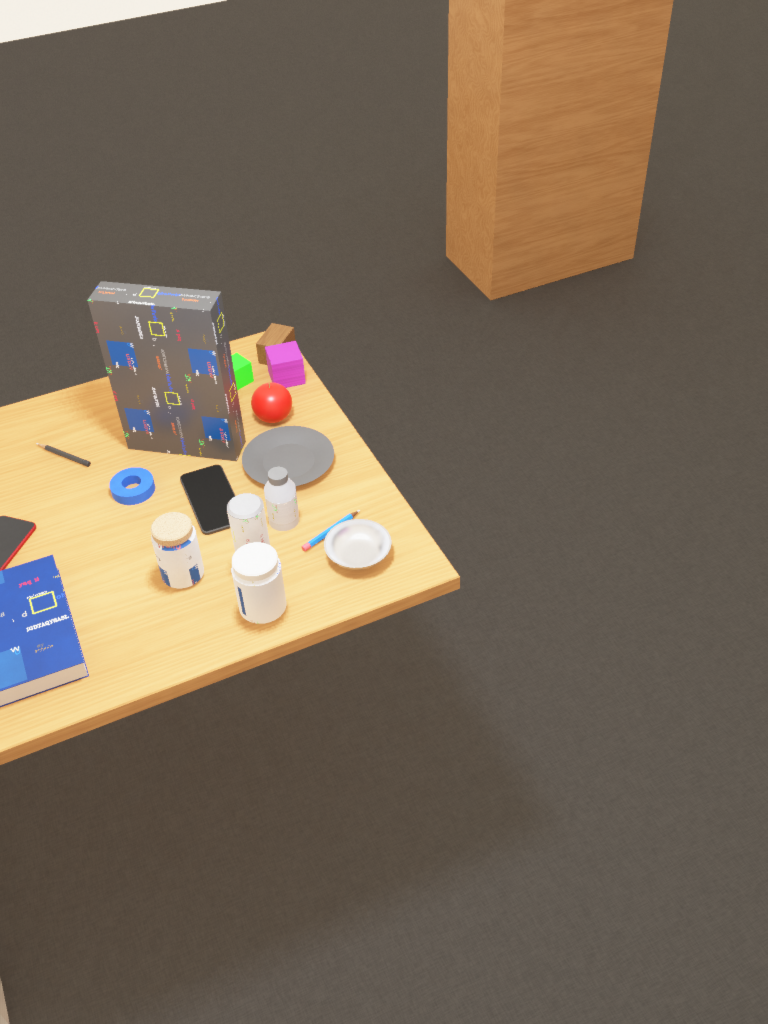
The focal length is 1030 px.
Between the plate seen at (x=289, y=453) and the jar seen at (x=177, y=550), the one more in the foreground is the jar.
The camera is separated from the spot at (x=65, y=911) by 1.94 meters.
Looking at the spot at (x=560, y=433) and the pencil seen at (x=326, y=531), the one further back is the spot at (x=560, y=433).
